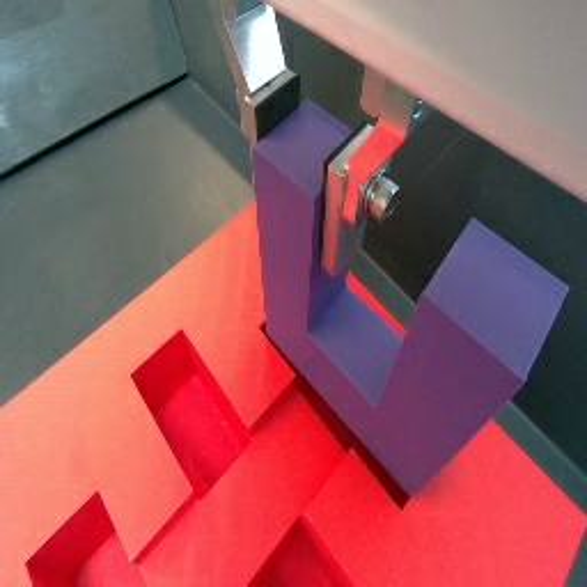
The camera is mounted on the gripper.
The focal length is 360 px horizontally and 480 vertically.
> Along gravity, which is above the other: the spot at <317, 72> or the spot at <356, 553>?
the spot at <317, 72>
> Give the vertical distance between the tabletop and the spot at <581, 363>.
3.5 centimetres
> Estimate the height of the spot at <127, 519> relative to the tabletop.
4.8 centimetres
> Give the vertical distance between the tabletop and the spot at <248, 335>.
4.8 centimetres
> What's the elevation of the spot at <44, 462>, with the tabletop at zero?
5.0 centimetres
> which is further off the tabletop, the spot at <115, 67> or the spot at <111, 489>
the spot at <111, 489>
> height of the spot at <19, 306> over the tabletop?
0.0 centimetres
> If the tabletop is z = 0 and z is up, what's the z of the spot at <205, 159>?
0.0 centimetres
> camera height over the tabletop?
22.8 centimetres
